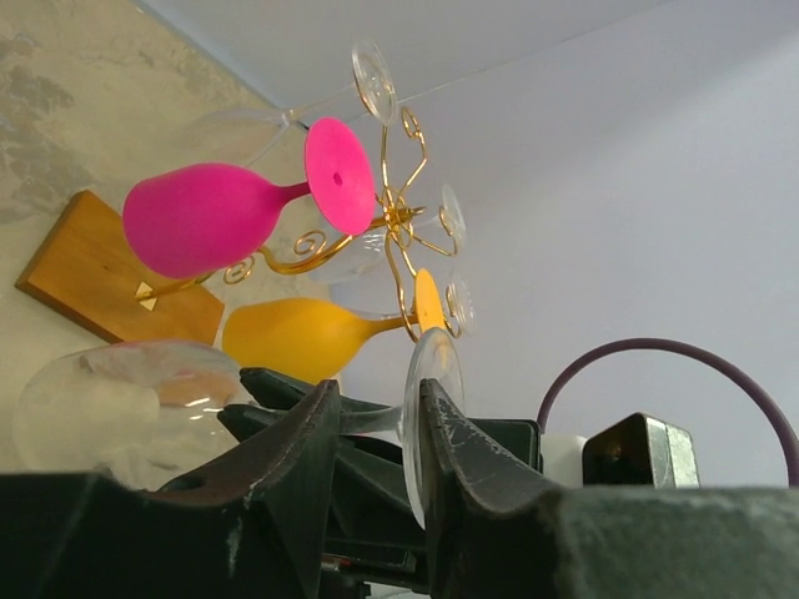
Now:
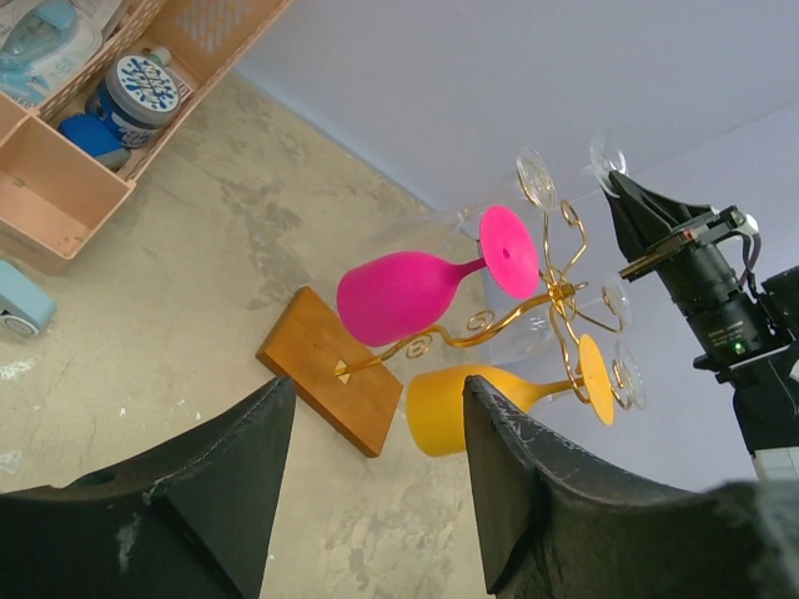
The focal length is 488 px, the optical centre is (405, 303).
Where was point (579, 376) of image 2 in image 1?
[414, 314]
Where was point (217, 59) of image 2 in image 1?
out of view
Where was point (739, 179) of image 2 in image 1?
[567, 93]
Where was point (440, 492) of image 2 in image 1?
hidden
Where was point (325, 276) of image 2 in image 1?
[115, 176]
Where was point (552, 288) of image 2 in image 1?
[388, 212]
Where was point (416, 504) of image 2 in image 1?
hidden
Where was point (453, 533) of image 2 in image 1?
hidden
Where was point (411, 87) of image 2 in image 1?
out of view
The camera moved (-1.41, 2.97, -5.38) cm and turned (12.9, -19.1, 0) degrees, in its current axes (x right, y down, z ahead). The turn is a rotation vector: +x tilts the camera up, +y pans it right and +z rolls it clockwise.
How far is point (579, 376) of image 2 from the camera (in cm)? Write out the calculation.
In image 1: (414, 314)
Lens distortion: small
With the camera's turn undone = (414, 314) rotated by (-12.9, 19.1, 0) degrees = (588, 432)
Shift in y = 432 − 376 = 56 px
Pixels from centre = 432 − 303 = 129 px
Depth = (focal length × move down − pixels from centre × move ahead) / shift = (488 × 2.97 − 129 × (-5.38)) / 56 = (1449.36 − (-694.02)) / 56 = 2143.38 / 56 = 38.3 cm
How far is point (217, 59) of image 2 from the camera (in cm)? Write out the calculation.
In image 1: out of view, so can't triangulate
Depth by eye ≈ 57.1 cm
